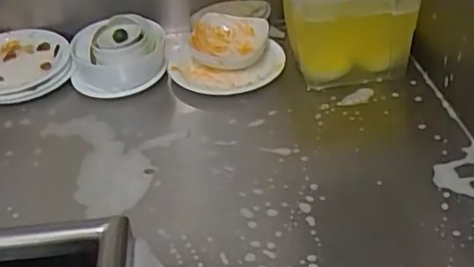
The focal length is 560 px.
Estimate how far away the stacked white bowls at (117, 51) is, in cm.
114.9
